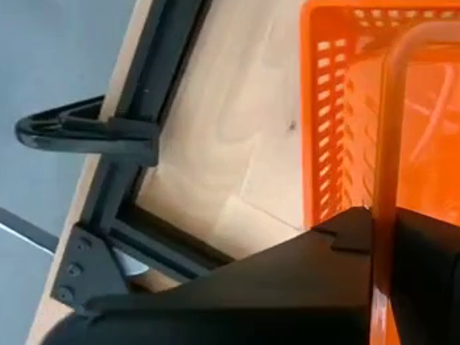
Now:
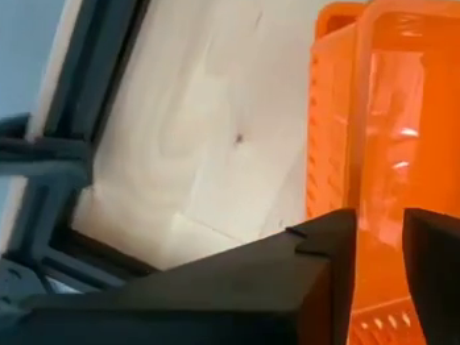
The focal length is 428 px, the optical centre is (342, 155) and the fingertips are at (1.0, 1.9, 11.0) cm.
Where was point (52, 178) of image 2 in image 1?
[122, 156]
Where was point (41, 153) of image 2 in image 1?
[113, 133]
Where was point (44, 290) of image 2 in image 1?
[112, 264]
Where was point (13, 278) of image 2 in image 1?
[85, 246]
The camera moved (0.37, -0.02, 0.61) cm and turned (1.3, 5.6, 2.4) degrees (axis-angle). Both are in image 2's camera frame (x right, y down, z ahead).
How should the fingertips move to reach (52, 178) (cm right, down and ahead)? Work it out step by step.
In image 1: (122, 156)
Lens distortion: small, but the point shifts too little to triangulate reliably
Estimated depth ≈ 20.6 cm
Right of the camera = (x − centre x) × depth ÷ focal length = (52 − 342) × 20.6 ÷ 428 = -14.0 cm
Down from the camera = (y − centre y) × depth ÷ focal length = (178 − 155) × 20.6 ÷ 428 = 1.1 cm
Offset = (right, down, depth) − fingertips = (-14.0, 1.1, 20.6) − (1.0, 1.9, 11.0) = (-15.0, -0.8, 9.6) cm
Between the fingers? no
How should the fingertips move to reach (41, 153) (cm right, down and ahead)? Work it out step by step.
In image 1: (113, 133)
Lens distortion: small, but the point shifts too little to triangulate reliably
Estimated depth ≈ 20.0 cm
Right of the camera = (x − centre x) × depth ÷ focal length = (41 − 342) × 20.0 ÷ 428 = -14.1 cm
Down from the camera = (y − centre y) × depth ÷ focal length = (153 − 155) × 20.0 ÷ 428 = -0.1 cm
Offset = (right, down, depth) − fingertips = (-14.1, -0.1, 20.0) − (1.0, 1.9, 11.0) = (-15.1, -2.0, 9.0) cm
Between the fingers? no
